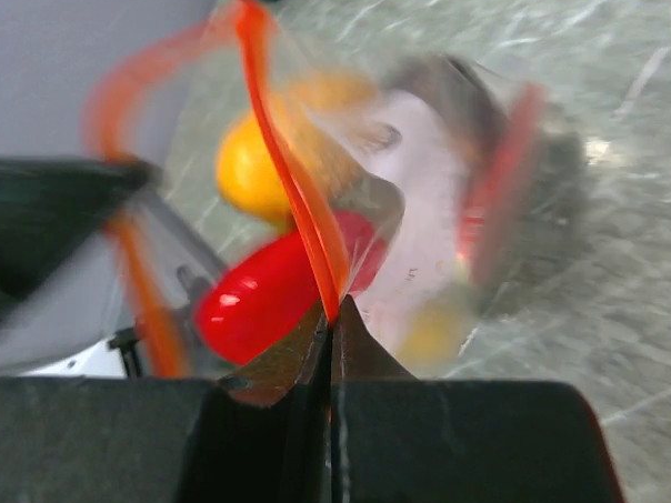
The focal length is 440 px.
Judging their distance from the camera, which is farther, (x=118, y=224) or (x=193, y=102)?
(x=193, y=102)

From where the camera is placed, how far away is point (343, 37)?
1.480 feet

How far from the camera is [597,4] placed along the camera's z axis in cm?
31.2

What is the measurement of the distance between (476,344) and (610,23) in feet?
0.885

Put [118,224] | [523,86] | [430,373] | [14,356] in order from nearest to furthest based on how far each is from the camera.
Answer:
[118,224], [523,86], [430,373], [14,356]

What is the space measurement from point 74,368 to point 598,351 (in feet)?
1.529

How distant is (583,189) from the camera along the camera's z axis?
323mm

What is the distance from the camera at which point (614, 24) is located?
306 millimetres

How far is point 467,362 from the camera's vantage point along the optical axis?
0.385 meters

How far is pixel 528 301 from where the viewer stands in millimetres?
351

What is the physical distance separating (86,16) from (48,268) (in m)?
0.461

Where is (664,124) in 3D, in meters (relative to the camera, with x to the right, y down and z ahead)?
(0.228, -0.088, 0.291)

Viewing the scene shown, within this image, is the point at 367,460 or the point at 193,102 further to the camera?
the point at 193,102

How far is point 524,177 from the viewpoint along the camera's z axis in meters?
0.349

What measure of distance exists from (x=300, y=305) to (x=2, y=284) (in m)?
0.123

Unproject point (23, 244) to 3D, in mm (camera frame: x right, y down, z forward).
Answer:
(-129, -3, 184)

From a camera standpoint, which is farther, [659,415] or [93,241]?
[659,415]

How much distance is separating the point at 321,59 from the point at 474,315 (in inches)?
12.24

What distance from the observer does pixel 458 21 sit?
37.6 centimetres

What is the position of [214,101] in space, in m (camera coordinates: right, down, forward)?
(-0.159, -0.199, 0.581)

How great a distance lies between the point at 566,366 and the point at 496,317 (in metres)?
0.065

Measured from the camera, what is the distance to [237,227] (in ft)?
1.854

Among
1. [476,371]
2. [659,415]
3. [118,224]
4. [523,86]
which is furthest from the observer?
[476,371]
